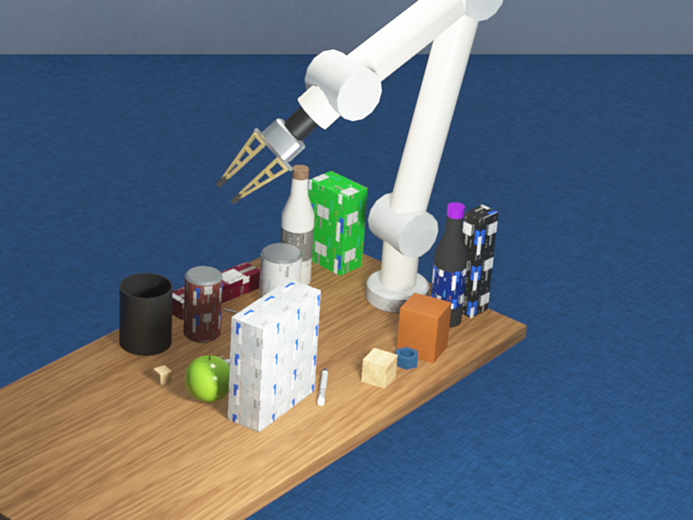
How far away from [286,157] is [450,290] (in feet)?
1.475

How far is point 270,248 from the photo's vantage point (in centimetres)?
347.5

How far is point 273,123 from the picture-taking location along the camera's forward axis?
3.178m

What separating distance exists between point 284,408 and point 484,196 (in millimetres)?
2429

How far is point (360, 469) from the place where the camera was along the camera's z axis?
430.1 cm

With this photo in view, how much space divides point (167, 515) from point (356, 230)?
0.858m

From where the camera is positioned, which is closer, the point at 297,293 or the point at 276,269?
the point at 297,293

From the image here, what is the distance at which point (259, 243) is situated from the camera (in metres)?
5.203

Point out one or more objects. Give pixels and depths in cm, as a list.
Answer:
- block [379, 367]: 327.9 cm

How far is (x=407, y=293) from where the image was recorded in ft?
11.531

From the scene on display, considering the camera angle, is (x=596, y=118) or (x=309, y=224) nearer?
(x=309, y=224)

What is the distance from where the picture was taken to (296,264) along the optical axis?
3.452 metres

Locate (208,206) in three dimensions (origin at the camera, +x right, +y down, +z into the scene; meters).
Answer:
(-0.383, -0.148, 5.375)

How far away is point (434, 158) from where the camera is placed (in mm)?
3419

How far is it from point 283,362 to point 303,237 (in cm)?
43.8

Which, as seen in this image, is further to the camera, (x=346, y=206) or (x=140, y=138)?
(x=140, y=138)

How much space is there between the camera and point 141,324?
3307 mm

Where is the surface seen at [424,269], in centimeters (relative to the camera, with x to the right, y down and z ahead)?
(20.6, 2.4, 513.4)
